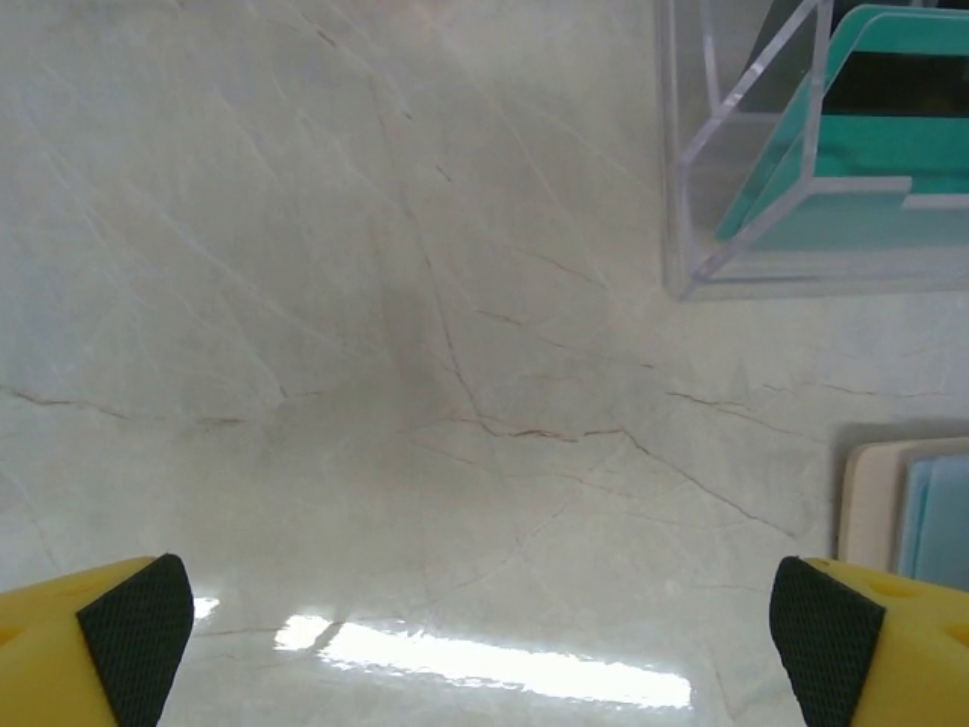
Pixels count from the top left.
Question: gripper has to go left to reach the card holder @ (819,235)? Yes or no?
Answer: no

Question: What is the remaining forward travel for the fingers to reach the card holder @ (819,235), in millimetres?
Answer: 64

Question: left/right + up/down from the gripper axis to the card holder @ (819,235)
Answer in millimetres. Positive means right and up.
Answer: [77, 40]

